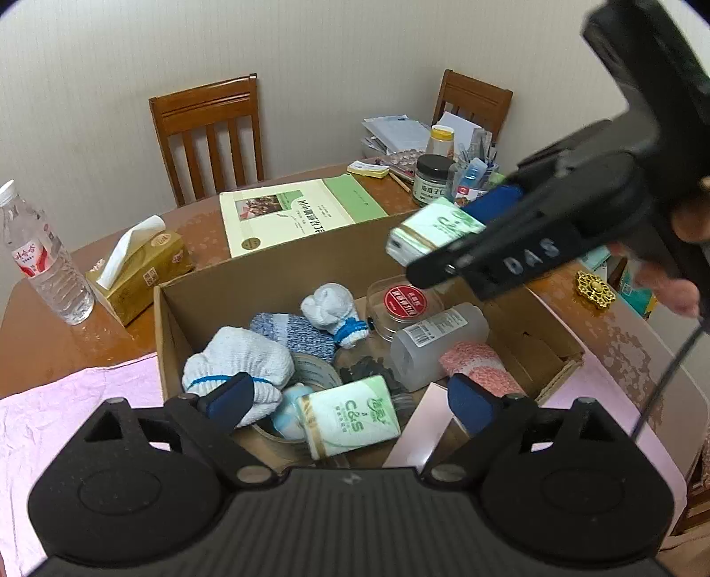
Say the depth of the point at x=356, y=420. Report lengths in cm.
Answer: 20.0
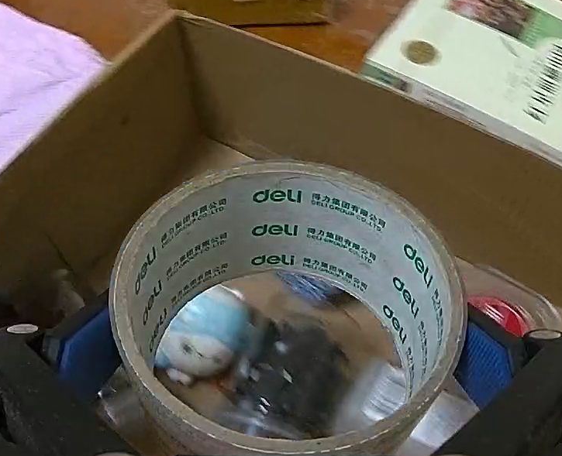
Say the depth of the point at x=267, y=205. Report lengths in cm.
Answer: 13.4
